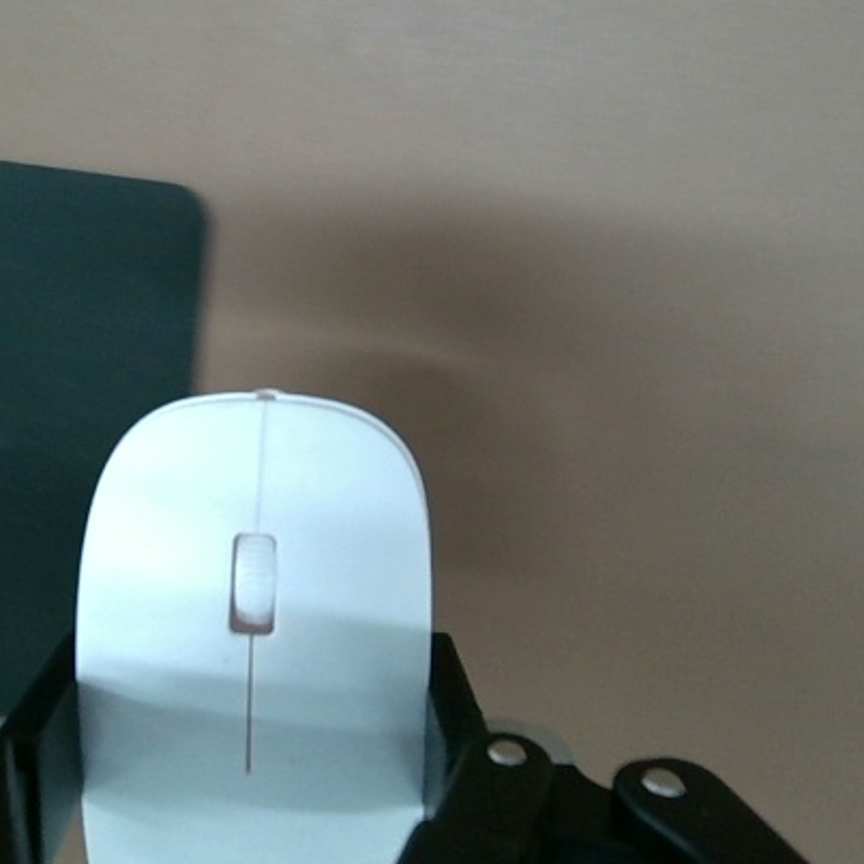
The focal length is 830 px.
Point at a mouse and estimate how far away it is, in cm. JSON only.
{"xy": [251, 616], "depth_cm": 13.2}
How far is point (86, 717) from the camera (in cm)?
13.3
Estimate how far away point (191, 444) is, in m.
0.135
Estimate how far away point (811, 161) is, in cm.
20.7
